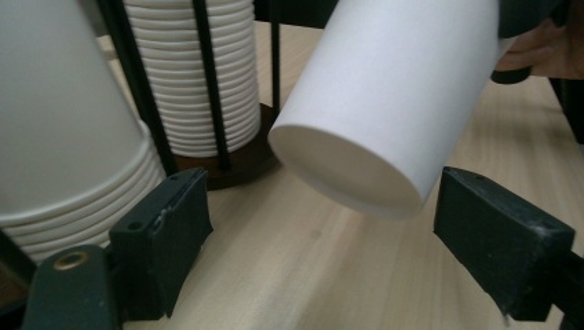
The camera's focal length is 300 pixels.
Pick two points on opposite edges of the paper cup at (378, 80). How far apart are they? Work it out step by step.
True size ≈ 5.2 cm
Opposite edges: (316, 48), (465, 126)
Size in pixels = √((465 − 316)² + (126 − 48)²) = 168 px
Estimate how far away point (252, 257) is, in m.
0.152
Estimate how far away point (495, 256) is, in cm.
6.9
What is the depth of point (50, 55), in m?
0.091
